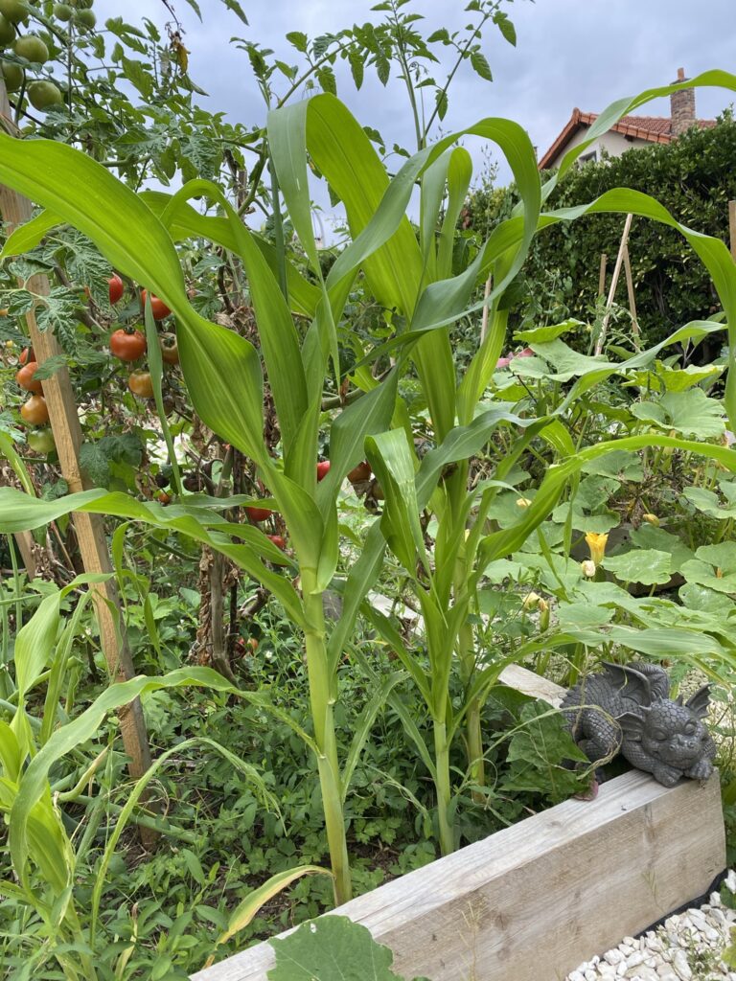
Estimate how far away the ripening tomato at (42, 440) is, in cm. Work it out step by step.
Opposite edges: (26, 442), (54, 442)
True size ≈ 4.5 cm
Size in pixels = 54 - 26 = 28 px
Focal length ≈ 670 px
Distance from the camera = focal length * true size / size in pixels = 670 * 4.5 / 28 = 107.7 cm
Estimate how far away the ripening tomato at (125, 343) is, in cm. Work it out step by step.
Opposite edges: (109, 345), (146, 345)
True size ≈ 5.5 cm
Size in pixels = 146 - 109 = 37 px
Distance from the camera = focal length * true size / size in pixels = 670 * 5.5 / 37 = 99.6 cm
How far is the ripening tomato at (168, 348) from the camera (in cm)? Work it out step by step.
Opposite edges: (168, 334), (172, 366)
True size ≈ 5.1 cm
Size in pixels = sqrt((172 - 168)^2 + (366 - 334)^2) = 32 px
Distance from the camera = focal length * true size / size in pixels = 670 * 5.1 / 32 = 106.8 cm
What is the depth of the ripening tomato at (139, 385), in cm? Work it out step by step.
Opposite edges: (141, 370), (141, 398)
True size ≈ 4.2 cm
Size in pixels = 398 - 370 = 28 px
Distance from the camera = focal length * true size / size in pixels = 670 * 4.2 / 28 = 100.5 cm
